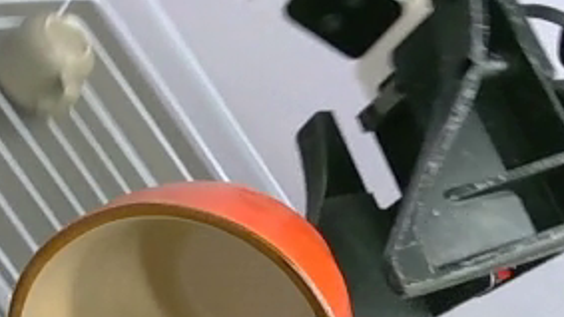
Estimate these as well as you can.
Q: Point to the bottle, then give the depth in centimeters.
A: There isn't a bottle in this view.
Q: Planning a pinch grasp on the beige mug: how wide is it? Reply in plain English.
A: Edge to edge, the beige mug spans 8.3 cm.
